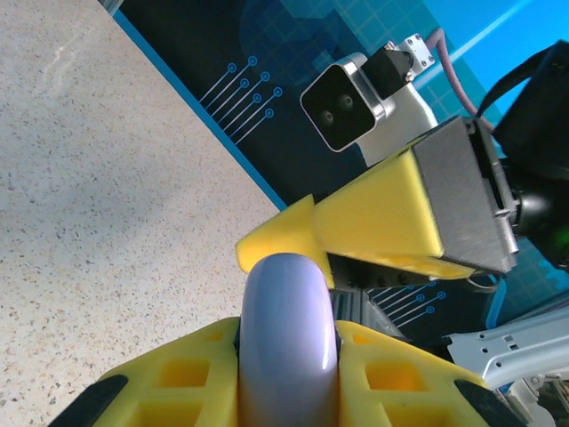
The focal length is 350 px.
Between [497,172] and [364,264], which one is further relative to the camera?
[364,264]

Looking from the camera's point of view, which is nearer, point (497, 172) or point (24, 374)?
point (497, 172)

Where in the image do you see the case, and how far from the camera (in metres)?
[289, 339], 0.063 metres

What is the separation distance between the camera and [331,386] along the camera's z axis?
0.06 meters

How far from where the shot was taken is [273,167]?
71.1 centimetres

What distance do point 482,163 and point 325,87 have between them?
95 millimetres

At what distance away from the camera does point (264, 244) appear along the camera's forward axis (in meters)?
0.18

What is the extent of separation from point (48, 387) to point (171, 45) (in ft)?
2.07

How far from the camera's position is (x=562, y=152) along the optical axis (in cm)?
17.8

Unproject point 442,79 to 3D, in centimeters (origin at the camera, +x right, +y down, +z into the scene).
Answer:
(27.1, -22.9, 59.0)

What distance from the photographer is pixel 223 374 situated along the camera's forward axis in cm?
6.3

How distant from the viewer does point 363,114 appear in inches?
7.47

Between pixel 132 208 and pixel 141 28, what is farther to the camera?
pixel 141 28

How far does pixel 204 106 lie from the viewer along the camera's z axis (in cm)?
69.7

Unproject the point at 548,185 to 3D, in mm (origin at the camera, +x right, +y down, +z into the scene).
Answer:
(158, -16, 205)

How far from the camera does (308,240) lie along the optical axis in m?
0.20

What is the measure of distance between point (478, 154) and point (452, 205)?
0.138ft

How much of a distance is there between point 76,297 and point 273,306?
262 millimetres
